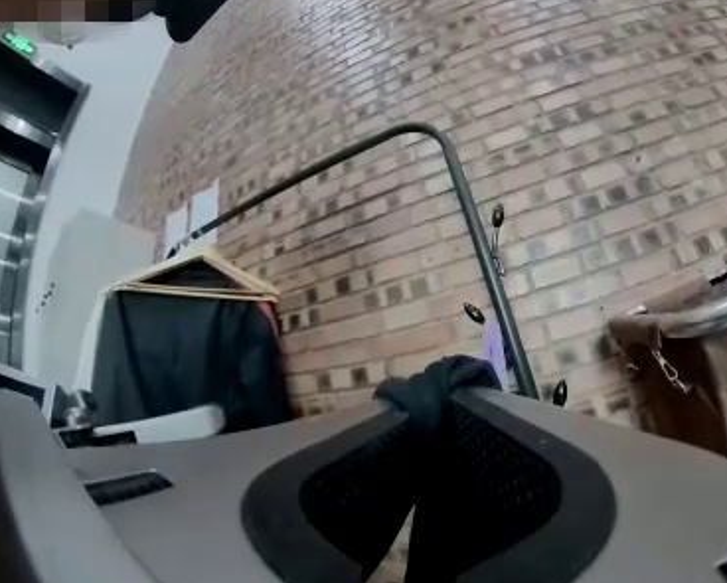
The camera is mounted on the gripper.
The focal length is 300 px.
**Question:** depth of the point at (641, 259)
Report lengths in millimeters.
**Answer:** 464 mm

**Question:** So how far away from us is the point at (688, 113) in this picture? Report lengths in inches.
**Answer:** 14.8 in

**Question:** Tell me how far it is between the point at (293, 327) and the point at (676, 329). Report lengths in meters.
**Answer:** 0.888 m

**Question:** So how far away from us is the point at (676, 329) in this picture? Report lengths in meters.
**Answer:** 0.189 m

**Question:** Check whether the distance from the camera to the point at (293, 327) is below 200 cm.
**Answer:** yes

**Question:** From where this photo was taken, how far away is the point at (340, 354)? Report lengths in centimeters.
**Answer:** 83.0 cm

